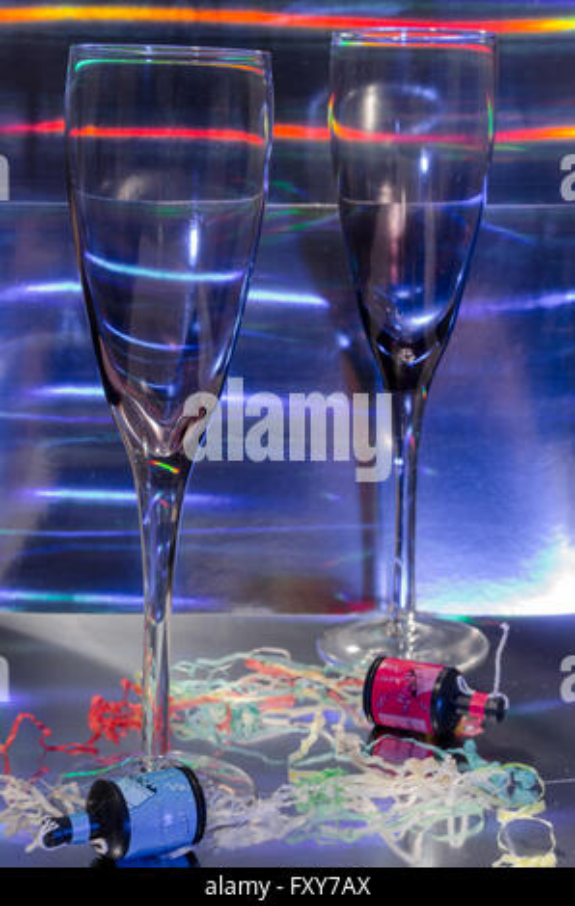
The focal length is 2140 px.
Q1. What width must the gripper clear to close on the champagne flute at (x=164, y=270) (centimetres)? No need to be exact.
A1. ~5 centimetres

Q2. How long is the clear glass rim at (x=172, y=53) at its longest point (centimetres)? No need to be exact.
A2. ~6 centimetres

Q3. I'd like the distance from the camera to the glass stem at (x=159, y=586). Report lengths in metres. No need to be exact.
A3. ~0.67 metres

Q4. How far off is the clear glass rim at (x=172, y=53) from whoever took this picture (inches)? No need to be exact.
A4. ~24 inches

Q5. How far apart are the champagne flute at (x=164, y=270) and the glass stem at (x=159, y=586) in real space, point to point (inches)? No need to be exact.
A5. ~4 inches

